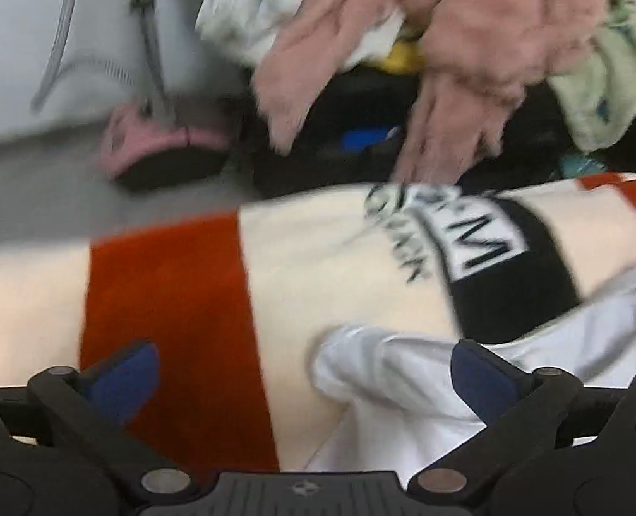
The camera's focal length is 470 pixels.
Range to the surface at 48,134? About 45.6 in
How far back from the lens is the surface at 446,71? About 26.8 in
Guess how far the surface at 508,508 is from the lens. About 2.2 in
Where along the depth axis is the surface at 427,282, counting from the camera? About 8.2 in
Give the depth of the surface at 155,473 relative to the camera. About 2.5 in
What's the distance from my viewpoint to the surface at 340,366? About 6.5 in
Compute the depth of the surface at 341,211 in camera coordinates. About 9.5 in
